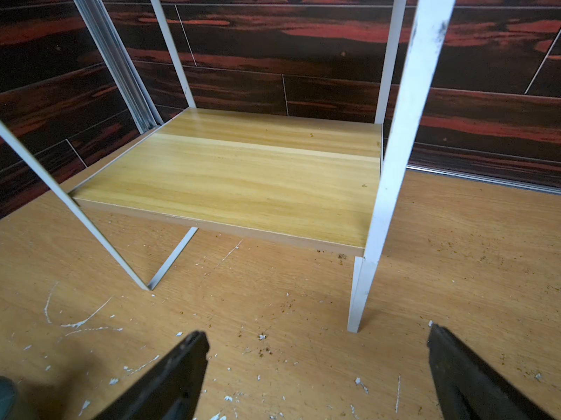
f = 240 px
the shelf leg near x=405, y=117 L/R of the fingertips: right
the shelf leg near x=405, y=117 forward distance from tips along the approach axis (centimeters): 5.3
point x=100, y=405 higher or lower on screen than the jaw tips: lower
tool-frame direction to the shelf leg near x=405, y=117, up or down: up
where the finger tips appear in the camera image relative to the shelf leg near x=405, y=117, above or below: below
